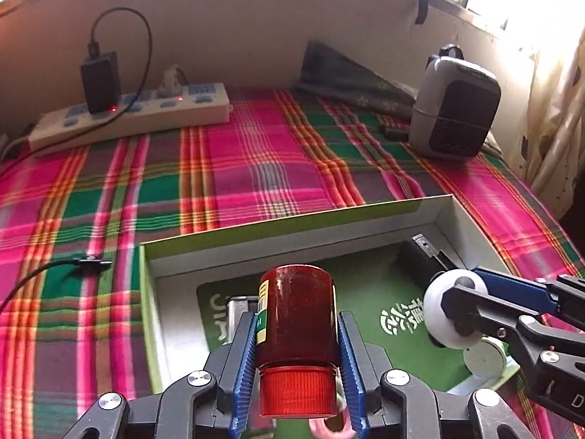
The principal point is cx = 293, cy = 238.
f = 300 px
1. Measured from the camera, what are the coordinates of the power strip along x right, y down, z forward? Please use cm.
(-10.2, -15.7, 30.2)
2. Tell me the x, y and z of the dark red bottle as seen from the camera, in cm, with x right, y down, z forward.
(0.1, 3.8, 9.4)
